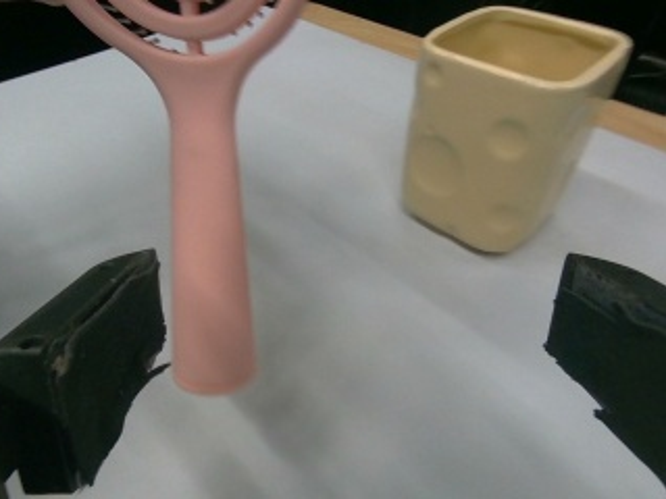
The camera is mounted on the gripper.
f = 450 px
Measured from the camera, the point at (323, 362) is 22.7 centimetres away.
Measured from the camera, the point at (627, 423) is 7.6 centimetres away.
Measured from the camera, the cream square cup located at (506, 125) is 21.4 centimetres away.
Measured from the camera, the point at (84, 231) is 29.2 centimetres away.
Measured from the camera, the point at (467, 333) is 24.0 centimetres away.
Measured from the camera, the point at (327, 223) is 29.7 centimetres away.
